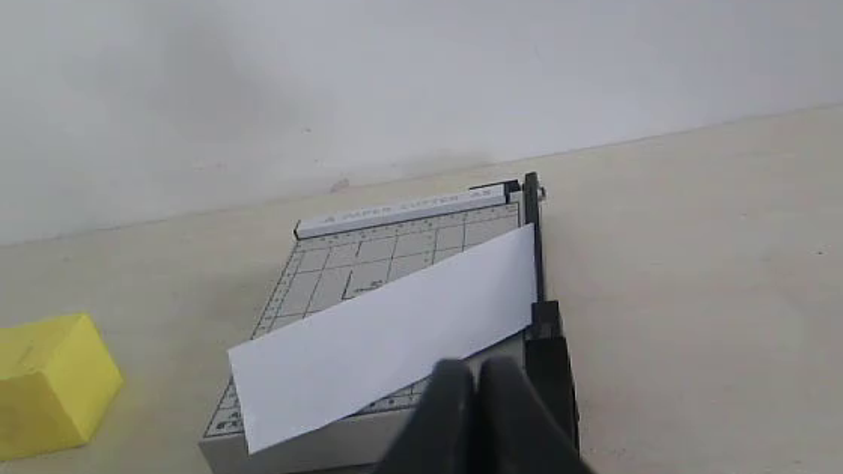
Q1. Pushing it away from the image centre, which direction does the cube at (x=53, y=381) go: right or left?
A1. Left

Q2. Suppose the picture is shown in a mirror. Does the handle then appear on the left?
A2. Yes

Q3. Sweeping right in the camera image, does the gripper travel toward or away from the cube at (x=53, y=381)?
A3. Away from

